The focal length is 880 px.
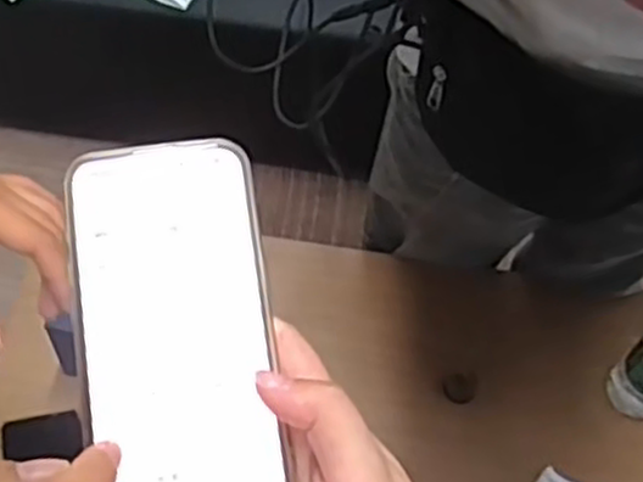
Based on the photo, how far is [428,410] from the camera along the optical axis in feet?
3.266

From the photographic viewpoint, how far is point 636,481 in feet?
3.182

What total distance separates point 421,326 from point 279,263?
18.0 cm

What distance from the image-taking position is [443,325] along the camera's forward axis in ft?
3.424

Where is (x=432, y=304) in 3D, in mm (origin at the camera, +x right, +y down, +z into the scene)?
(125, 74, 1058)

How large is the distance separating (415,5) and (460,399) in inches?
18.83

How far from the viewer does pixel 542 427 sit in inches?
38.90

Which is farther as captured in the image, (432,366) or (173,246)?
(432,366)

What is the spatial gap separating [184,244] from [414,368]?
71.6 centimetres

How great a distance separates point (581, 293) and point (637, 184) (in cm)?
35.1

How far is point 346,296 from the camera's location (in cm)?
104.4

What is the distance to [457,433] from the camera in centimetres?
98.4

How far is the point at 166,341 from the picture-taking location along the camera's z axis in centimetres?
32.0

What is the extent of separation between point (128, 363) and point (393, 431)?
705 mm

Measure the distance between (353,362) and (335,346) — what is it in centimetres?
2.7

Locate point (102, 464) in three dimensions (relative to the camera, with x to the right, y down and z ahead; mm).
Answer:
(-70, 71, 276)

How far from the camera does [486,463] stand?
0.969 m

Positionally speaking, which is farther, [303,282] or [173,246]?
[303,282]

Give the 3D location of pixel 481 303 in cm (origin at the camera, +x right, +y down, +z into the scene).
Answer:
(18.1, 7.3, 106.2)

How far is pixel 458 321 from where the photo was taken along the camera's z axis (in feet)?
3.433
